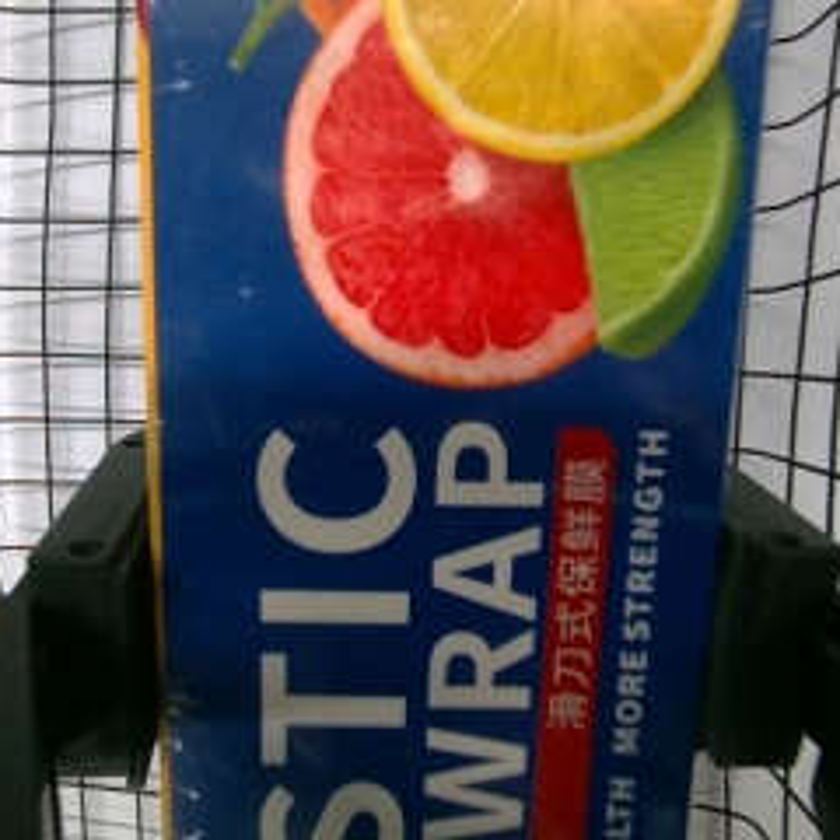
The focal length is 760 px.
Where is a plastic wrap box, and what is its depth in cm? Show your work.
Position in the image: (442, 526)
Endpoints: (152, 420), (733, 420)
Span in the image = 733 - 152 = 581 px
True span ~ 4.9 cm
Distance from the camera = focal length * true span / span in the image = 760 * 4.9 / 581 = 6.4 cm
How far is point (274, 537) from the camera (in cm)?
6.6
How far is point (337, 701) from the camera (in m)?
0.07
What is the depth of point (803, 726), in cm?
7.1
